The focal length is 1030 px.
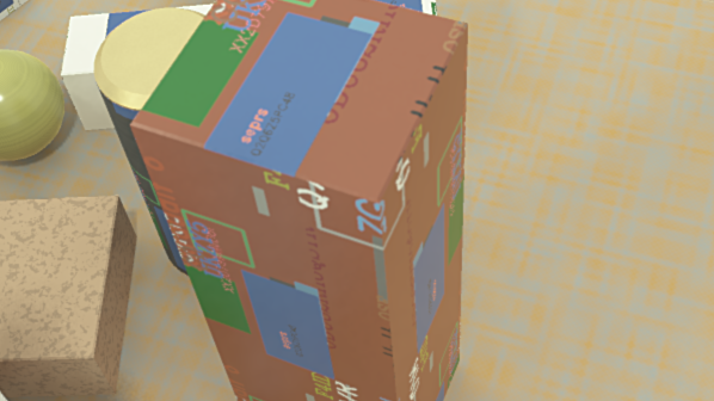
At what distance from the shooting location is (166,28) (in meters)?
0.397

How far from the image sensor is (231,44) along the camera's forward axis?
0.284 metres

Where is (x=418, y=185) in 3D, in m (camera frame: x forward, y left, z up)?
(0.284, -0.017, 0.004)

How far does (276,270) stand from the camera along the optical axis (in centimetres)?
30.5

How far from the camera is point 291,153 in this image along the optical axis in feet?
0.855

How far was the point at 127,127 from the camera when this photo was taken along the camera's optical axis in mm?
393

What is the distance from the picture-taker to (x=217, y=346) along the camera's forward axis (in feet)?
1.235

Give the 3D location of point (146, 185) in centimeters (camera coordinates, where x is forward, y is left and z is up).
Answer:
(42.8, 8.8, 0.6)

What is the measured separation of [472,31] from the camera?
56.6 centimetres

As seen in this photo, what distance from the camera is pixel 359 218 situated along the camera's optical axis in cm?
26.1

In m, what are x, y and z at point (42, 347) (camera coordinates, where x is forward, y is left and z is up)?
(0.430, 0.132, -0.062)

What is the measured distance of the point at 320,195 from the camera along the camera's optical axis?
259 mm
